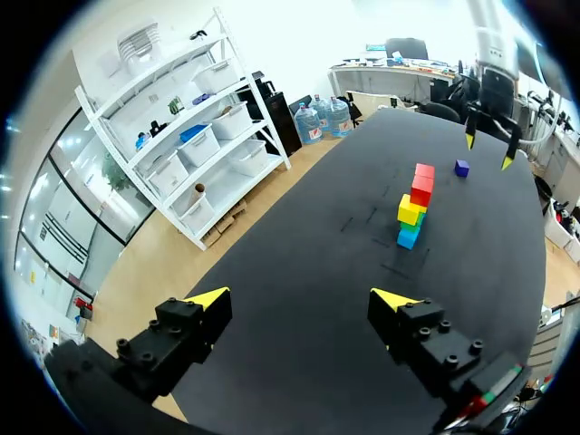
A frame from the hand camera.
The estimated depth of point (x=226, y=158) from the camera is 1.6 m.
The photo places point (x=228, y=373) at a depth of 0.2 m.
The camera is separated from point (x=237, y=92) by 1.4 m.
